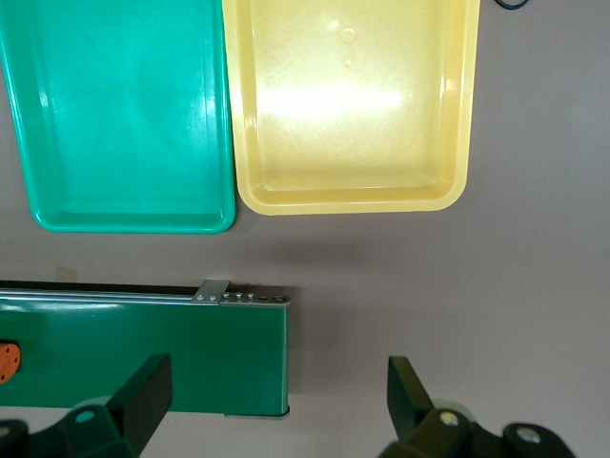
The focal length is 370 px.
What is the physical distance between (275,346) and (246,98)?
290mm

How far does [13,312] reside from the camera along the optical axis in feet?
1.419

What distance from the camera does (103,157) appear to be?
1.487 feet

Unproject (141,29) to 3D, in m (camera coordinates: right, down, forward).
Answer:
(-0.189, -0.229, 0.415)

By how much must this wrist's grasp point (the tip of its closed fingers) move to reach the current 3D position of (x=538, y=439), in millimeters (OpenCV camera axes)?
(69, -7, -72)

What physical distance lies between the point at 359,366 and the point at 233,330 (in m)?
0.196

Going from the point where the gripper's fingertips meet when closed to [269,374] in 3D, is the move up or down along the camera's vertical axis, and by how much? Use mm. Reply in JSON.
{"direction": "down", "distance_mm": 116}

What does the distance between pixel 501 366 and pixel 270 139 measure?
44.2 centimetres

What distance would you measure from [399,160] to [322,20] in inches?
7.11

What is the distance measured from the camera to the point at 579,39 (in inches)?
16.04

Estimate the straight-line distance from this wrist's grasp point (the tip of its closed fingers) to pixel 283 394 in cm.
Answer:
33.0

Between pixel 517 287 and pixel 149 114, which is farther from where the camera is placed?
pixel 517 287

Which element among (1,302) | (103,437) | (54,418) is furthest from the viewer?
(54,418)

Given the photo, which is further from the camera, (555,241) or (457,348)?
(457,348)

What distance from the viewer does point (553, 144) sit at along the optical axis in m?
0.436

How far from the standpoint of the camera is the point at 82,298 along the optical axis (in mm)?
431

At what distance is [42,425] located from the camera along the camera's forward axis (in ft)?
1.812

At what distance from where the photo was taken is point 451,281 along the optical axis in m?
0.483

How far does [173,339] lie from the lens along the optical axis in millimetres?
438

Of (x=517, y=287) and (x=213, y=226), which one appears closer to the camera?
(x=213, y=226)

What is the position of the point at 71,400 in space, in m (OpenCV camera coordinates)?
(-0.298, 0.214, 0.462)

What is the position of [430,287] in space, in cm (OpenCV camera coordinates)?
(16.2, 7.5, 48.5)

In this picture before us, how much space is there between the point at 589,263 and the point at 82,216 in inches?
25.75

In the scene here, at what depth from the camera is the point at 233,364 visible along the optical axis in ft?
1.465

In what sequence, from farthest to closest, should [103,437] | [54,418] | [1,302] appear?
[54,418]
[1,302]
[103,437]

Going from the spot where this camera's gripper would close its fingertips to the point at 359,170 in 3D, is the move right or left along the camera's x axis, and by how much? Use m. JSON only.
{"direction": "right", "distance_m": 0.074}

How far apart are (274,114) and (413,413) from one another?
1.252 ft
